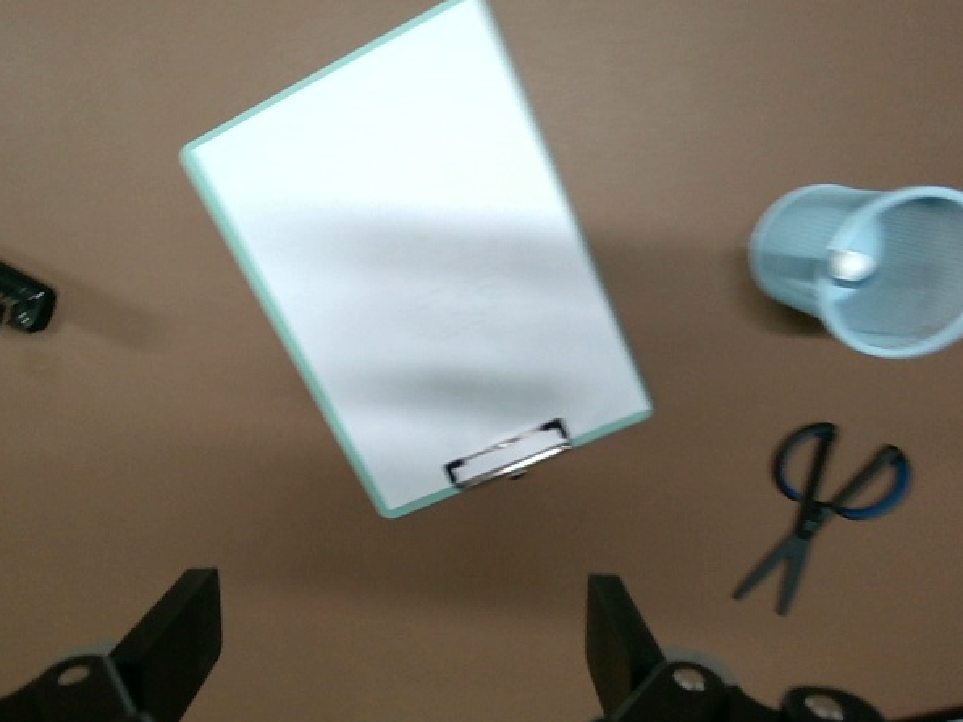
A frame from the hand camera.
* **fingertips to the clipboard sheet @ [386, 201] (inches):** 12.2
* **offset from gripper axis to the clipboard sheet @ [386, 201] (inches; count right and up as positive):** [-1.1, 5.4]
